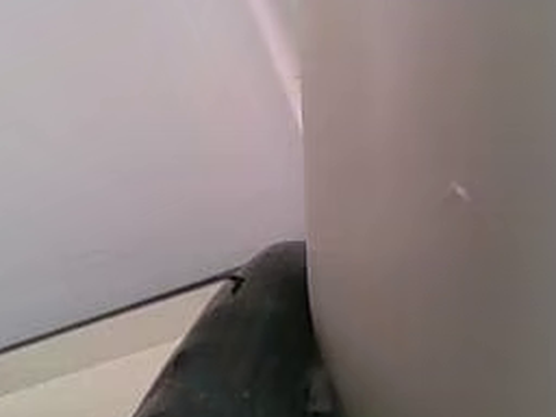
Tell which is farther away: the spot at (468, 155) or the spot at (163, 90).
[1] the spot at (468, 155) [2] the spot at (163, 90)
[2]

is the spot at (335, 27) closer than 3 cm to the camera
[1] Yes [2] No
[2]

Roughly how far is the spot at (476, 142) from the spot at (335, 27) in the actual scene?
1.4 cm

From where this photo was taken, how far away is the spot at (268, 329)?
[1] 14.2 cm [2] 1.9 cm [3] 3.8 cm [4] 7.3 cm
[4]

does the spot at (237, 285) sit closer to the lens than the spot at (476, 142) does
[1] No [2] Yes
[1]

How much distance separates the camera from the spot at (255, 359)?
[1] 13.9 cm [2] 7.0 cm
[2]

